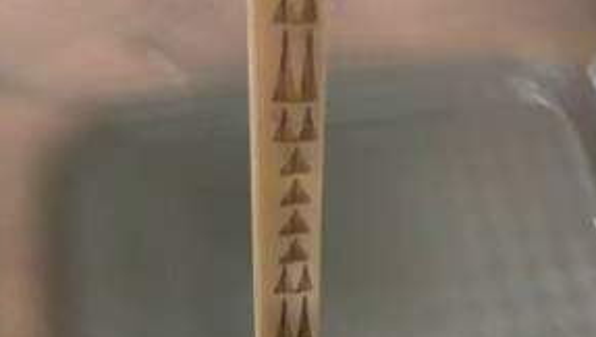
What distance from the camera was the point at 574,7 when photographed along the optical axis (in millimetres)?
405

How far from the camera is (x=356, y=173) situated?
34.9 cm

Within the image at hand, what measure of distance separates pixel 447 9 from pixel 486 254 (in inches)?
5.81

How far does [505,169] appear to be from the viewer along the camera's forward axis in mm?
356

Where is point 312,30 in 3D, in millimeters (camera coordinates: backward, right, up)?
(-64, 1, 13)

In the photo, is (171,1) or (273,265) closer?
(273,265)

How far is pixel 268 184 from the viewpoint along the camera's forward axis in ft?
0.23

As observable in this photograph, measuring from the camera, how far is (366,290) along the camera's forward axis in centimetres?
32.2

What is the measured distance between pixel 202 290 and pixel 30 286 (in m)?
0.08

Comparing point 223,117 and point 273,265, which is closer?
point 273,265

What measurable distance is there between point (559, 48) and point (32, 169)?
0.29 m

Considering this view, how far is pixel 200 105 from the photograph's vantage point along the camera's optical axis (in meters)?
0.36

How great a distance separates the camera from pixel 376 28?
39.0 cm

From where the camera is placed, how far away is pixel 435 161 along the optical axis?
1.165 feet

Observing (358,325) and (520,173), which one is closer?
(358,325)

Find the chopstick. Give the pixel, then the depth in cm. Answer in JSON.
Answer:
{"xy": [291, 177], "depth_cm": 6.9}

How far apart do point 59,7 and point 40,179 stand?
0.345 ft

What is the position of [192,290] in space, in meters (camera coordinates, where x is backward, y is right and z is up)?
(-0.317, -0.050, -0.058)
